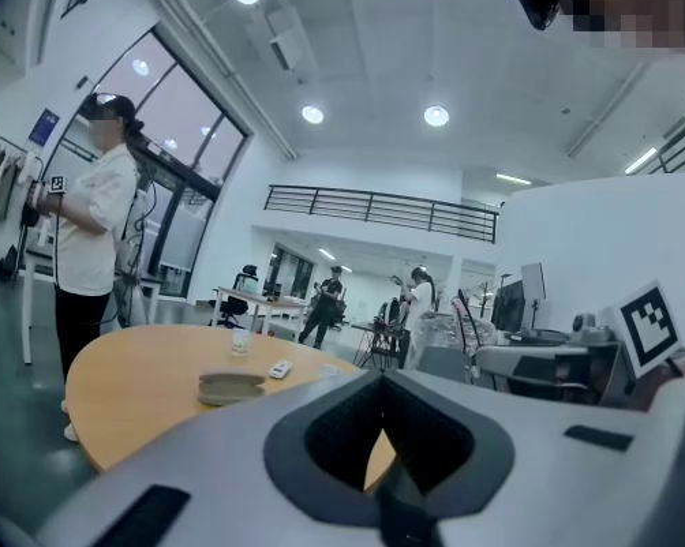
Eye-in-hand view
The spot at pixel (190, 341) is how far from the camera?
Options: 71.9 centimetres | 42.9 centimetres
71.9 centimetres

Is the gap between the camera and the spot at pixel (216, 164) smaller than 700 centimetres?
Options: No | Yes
Yes

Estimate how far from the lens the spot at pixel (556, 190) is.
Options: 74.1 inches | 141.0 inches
74.1 inches

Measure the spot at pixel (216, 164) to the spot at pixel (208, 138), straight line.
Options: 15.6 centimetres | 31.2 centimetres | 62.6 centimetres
62.6 centimetres

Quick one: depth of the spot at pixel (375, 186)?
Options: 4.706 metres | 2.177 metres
4.706 metres

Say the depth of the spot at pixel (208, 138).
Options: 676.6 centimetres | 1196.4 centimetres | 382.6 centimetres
382.6 centimetres

